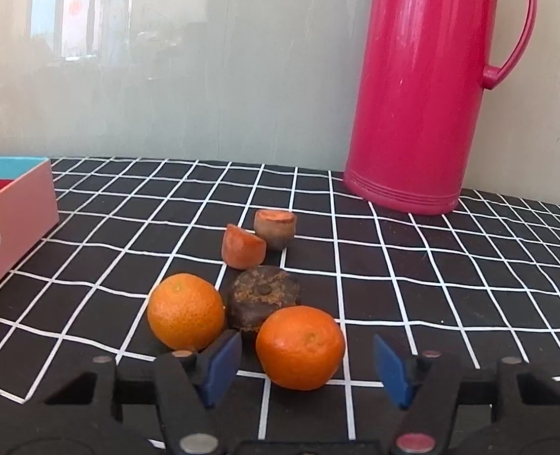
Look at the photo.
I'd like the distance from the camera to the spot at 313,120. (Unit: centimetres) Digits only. 44
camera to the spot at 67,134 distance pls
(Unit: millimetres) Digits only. 463
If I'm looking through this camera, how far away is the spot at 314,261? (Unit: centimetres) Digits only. 26
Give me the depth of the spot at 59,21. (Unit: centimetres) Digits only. 39
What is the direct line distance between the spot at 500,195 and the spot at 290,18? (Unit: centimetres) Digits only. 35
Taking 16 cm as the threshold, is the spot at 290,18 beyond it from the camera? yes
